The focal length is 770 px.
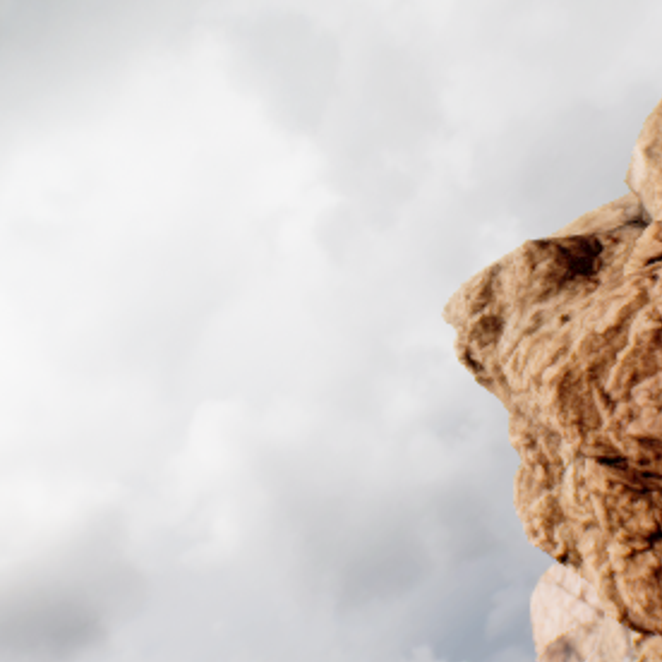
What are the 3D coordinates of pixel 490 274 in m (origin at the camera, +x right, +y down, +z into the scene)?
(9.41, -3.77, 44.87)

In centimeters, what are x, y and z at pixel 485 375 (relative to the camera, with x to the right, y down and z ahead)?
(880, 180, 4452)

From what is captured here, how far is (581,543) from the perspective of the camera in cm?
3427

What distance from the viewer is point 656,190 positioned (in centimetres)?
3863

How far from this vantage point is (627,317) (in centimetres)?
2975

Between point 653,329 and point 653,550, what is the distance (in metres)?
7.69

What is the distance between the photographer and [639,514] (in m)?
30.1

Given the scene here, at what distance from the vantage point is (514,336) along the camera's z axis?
41.8m

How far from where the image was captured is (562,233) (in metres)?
47.2

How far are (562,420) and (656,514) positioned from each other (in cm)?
413

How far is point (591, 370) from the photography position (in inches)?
1186

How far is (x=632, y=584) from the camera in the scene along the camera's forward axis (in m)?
31.0

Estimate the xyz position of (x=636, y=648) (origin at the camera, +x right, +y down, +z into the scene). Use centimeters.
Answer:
(2968, 2887, 8442)

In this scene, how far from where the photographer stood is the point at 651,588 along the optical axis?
1201 inches
